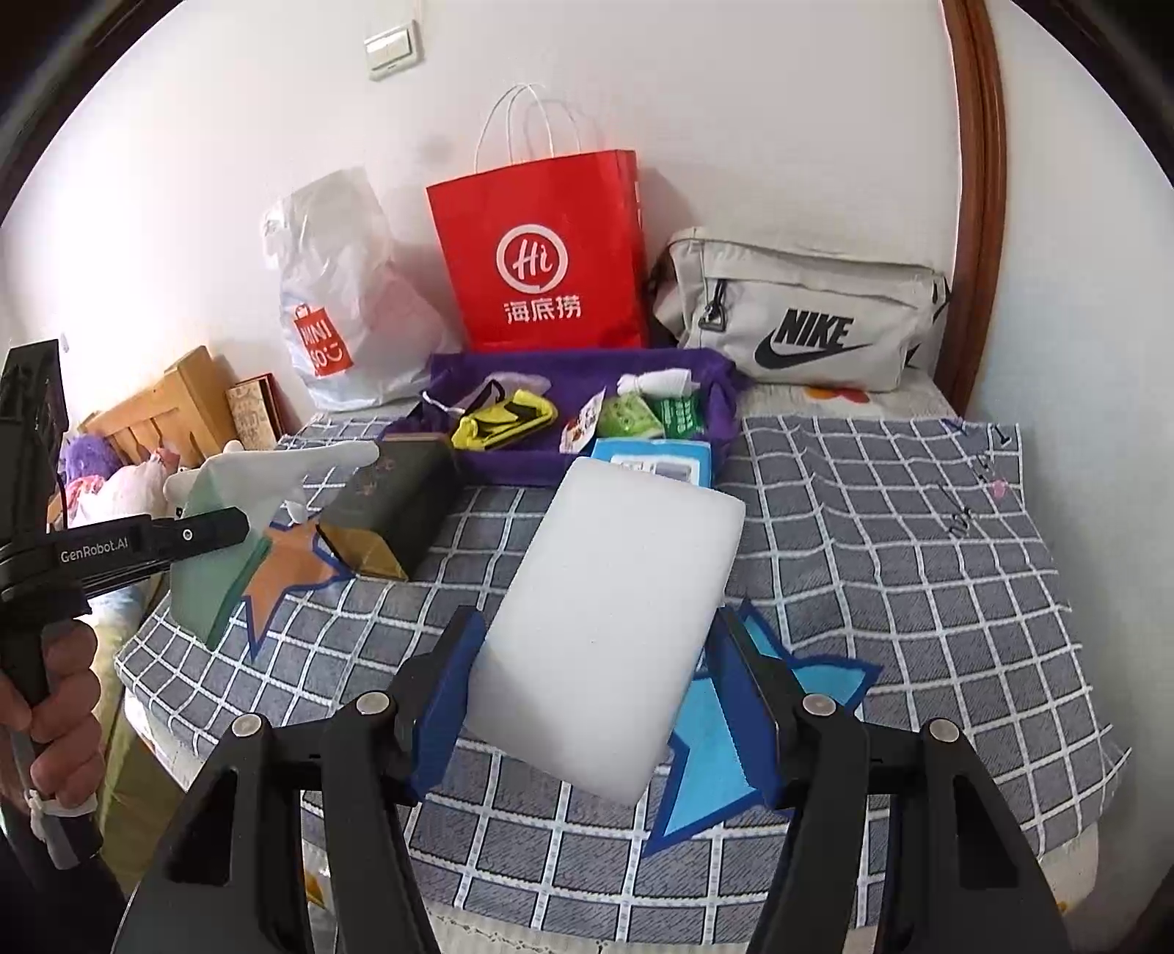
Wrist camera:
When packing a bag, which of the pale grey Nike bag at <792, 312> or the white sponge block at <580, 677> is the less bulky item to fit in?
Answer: The white sponge block
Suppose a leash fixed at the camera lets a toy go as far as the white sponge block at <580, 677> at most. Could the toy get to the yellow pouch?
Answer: No
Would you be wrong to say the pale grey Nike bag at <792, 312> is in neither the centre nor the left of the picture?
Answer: No
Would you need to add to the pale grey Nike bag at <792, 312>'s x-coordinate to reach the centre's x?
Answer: No
